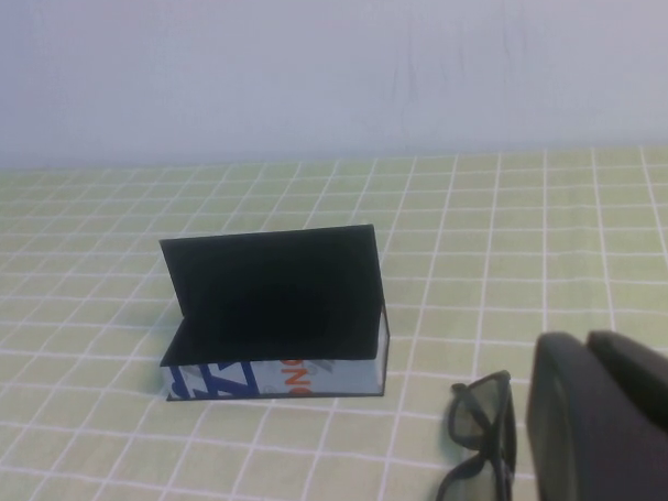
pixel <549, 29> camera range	68.5 centimetres
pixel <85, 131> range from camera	90.0 centimetres
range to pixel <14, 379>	55.9 centimetres
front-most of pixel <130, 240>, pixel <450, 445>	Pixel <450, 445>
